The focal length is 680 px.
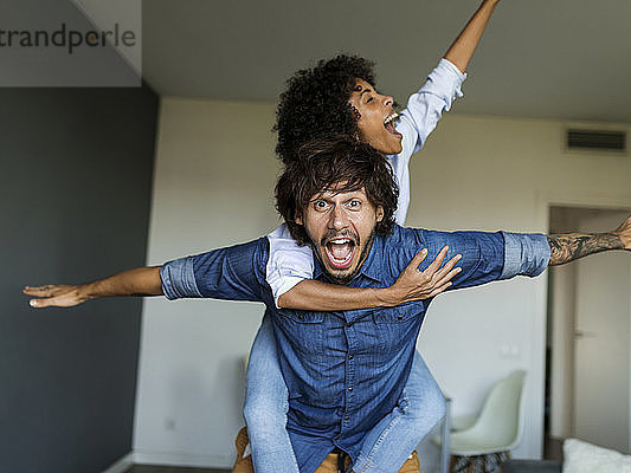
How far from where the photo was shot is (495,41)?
3939 mm

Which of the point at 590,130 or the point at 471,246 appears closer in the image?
the point at 471,246

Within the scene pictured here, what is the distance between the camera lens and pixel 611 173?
17.4ft

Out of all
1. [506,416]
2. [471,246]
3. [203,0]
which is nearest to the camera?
[471,246]

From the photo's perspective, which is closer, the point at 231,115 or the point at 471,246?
the point at 471,246

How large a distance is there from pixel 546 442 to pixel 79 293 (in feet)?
19.6

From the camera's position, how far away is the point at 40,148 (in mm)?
3481

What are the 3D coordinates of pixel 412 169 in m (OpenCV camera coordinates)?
(0.76, -0.52, 5.33)

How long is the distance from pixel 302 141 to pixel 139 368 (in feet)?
13.1

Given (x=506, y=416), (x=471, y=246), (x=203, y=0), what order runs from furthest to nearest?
(x=506, y=416), (x=203, y=0), (x=471, y=246)

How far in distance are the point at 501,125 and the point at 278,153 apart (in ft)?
13.1

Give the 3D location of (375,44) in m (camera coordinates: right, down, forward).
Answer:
(0.36, -1.15, 4.06)

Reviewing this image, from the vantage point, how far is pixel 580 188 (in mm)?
5300

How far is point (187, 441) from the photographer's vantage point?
5.17 meters

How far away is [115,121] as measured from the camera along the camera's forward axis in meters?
4.45

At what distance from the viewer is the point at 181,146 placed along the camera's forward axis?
5344 millimetres

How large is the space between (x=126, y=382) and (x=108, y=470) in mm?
613

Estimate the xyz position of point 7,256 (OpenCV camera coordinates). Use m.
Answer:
(-1.45, 0.09, 3.22)

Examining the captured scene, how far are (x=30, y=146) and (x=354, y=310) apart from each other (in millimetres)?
2455

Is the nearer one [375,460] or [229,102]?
[375,460]

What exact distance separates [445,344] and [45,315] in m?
2.96

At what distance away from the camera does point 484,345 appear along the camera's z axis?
5.24 m

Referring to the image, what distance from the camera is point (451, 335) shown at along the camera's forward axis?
207 inches
